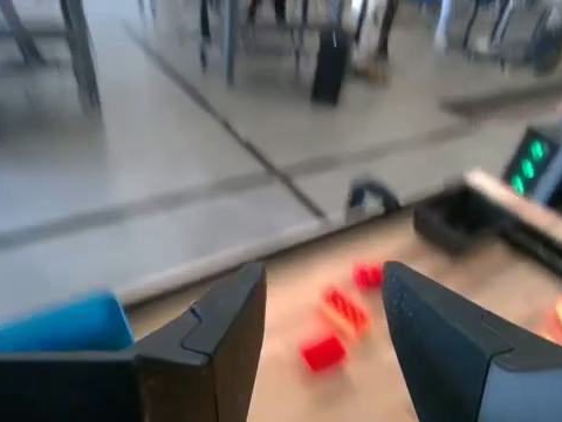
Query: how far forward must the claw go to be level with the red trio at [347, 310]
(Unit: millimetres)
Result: Roughly 298 mm
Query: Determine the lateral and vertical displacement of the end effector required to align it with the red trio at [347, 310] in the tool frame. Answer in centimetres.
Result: 5.0 cm right; 21.2 cm down
